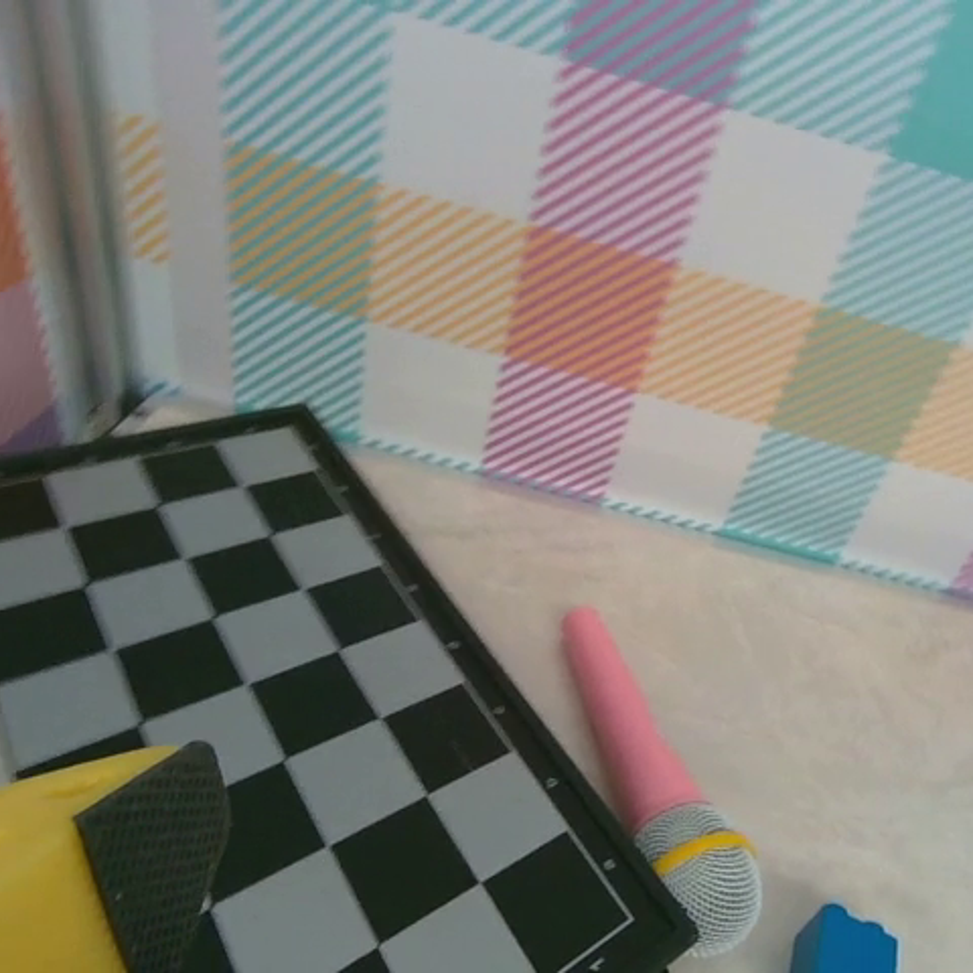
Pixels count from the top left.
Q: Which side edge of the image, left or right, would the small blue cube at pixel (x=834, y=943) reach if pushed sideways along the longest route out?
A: Left.
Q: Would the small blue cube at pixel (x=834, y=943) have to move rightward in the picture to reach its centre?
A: No.
